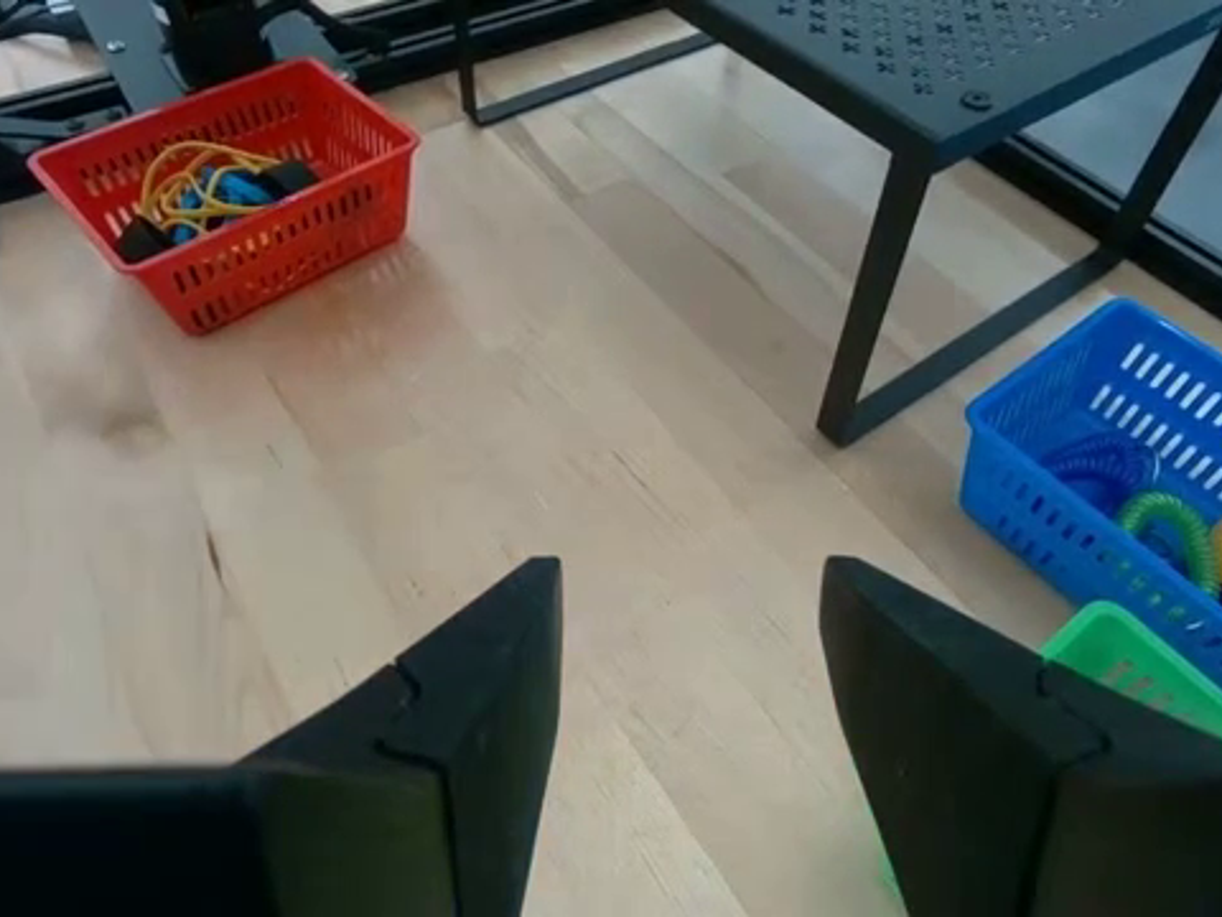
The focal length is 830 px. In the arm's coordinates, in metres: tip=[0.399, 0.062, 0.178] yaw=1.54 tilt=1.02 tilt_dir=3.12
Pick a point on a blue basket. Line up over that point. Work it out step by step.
Blue basket: at (1202, 485)
Where the gripper would land: (660, 886)
Error right in the picture ≈ 0.236 m
Error up in the picture ≈ 0.155 m
Picture right, in the arm's axes = (cos(yaw), sin(yaw)) = (cos(1.54), sin(1.54)) = (0.031, 1.000)
Picture up, in the arm's axes = (-sin(yaw), cos(yaw)) = (-1.000, 0.031)
Move = error right × picture right + error up × picture up = 0.236 × (0.031, 1.000) + 0.155 × (-1.000, 0.031) = (-0.148, 0.241) m
Goal = tip + move = (0.399, 0.062) + (-0.148, 0.241) = (0.251, 0.303) m
Length of the move = √((-0.148)² + 0.241²) = 0.283 m
Already lined up (within 0.02 m)? 0.283 ≥ 0.02, so no
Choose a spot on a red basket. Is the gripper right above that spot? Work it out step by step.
Red basket: at (222, 184)
Where the gripper would land: (660, 886)
Error right in the picture ≈ -0.216 m
Error up in the picture ≈ 0.309 m
Picture right, in the arm's axes = (cos(yaw), sin(yaw)) = (cos(1.54), sin(1.54)) = (0.031, 1.000)
Picture up, in the arm's axes = (-sin(yaw), cos(yaw)) = (-1.000, 0.031)
Move = error right × picture right + error up × picture up = -0.216 × (0.031, 1.000) + 0.309 × (-1.000, 0.031) = (-0.316, -0.206) m
Goal = tip + move = (0.399, 0.062) + (-0.316, -0.206) = (0.083, -0.144) m
Length of the move = √((-0.316)² + (-0.206)²) = 0.377 m
Lined up (within 0.02 m)? 0.377 ≥ 0.02, so no
